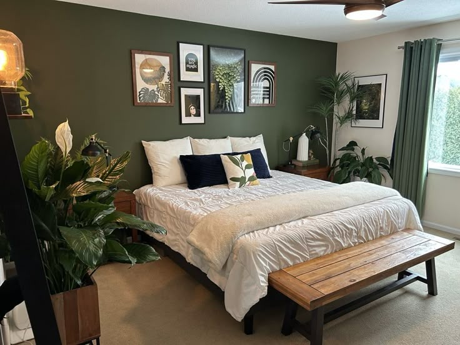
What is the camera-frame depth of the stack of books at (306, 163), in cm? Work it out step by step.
Opposite edges: (291, 162), (318, 162)
True size across the line of sight ≈ 37.7 cm
Apparent size = 318 - 291 = 27 px
Focal length ≈ 340 px
Distance from the camera = focal length · true size / apparent size = 340 · 37.7 / 27 = 474.7 cm
